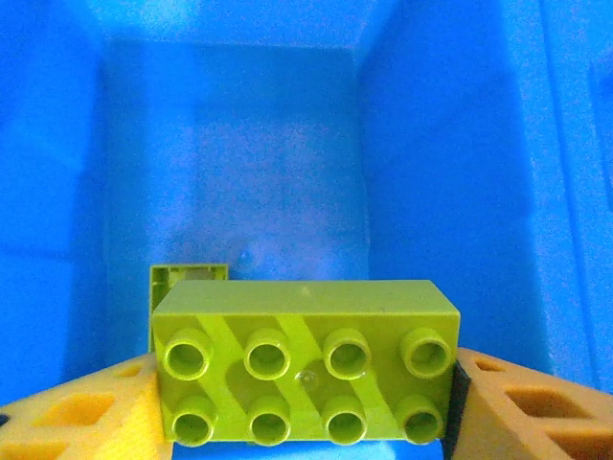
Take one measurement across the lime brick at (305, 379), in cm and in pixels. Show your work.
Real size: about 3.3 cm
Edge pixels: (305, 282), (305, 440)
Size in the image = 440 - 282 = 158 px
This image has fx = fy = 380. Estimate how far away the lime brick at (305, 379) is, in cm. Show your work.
Distance = focal length * real size / size in the image = 380 * 3.3 / 158 = 7.9 cm
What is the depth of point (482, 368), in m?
0.080
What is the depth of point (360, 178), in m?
0.197
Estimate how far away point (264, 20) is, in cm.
18.4
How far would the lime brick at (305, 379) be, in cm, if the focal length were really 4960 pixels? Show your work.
Distance = focal length * real size / size in the image = 4960 * 3.3 / 158 = 103.6 cm
